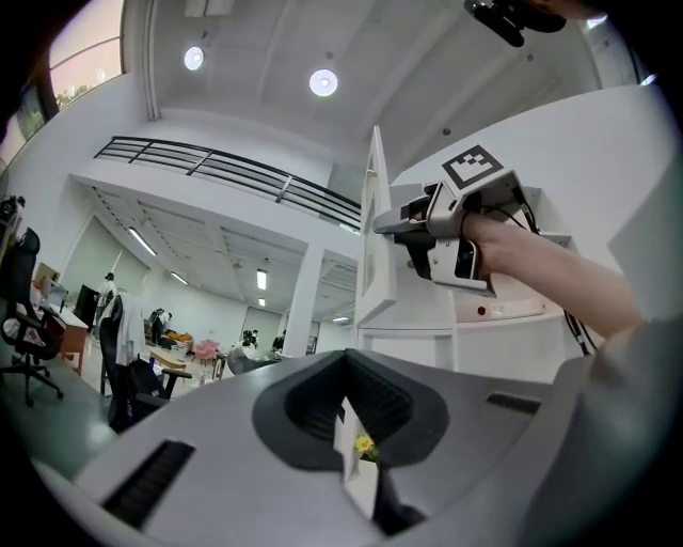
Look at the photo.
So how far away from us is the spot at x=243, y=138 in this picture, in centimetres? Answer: 254.8 centimetres
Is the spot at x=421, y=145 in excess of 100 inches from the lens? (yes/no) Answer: yes
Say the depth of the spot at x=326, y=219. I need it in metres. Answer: 2.813 metres
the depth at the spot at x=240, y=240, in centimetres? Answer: 255.5 centimetres
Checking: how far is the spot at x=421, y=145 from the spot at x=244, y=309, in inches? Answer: 342.0 inches
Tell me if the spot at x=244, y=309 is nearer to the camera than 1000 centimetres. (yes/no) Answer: yes
